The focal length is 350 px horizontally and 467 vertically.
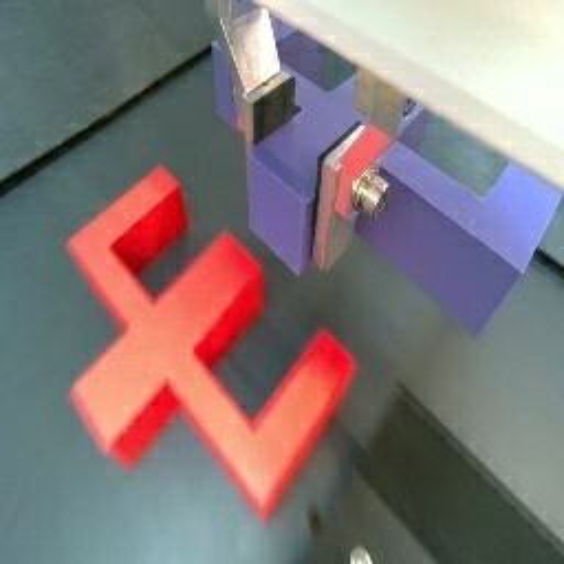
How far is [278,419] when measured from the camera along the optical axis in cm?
15.8

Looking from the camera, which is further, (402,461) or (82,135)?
(82,135)

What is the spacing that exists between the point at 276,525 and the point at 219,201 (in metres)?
0.166

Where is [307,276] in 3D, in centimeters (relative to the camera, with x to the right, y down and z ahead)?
(2.1, -0.4, 22.9)

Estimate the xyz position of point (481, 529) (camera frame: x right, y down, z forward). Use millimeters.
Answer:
(87, 78, 145)

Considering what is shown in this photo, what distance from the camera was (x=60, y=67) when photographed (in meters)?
0.261

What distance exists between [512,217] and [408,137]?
0.061 metres

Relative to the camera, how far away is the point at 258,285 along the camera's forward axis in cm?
19.9

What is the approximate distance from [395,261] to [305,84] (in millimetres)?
79

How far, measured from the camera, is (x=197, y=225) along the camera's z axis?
0.245 m

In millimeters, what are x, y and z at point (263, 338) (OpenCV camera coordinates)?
(-7, 24, 209)

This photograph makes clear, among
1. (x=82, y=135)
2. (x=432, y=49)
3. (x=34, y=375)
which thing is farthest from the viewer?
(x=82, y=135)

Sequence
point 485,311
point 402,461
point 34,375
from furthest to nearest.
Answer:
point 34,375 → point 402,461 → point 485,311

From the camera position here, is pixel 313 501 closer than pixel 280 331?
Yes

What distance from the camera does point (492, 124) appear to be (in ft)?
0.205

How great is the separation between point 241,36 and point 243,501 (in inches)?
6.16

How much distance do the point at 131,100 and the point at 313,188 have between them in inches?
9.28

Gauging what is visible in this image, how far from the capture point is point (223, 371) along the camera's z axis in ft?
0.653

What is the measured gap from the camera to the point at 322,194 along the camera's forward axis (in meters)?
0.126

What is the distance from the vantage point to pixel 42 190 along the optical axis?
0.837 feet

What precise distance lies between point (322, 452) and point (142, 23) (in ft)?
0.969

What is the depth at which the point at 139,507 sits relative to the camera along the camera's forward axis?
16.8 centimetres
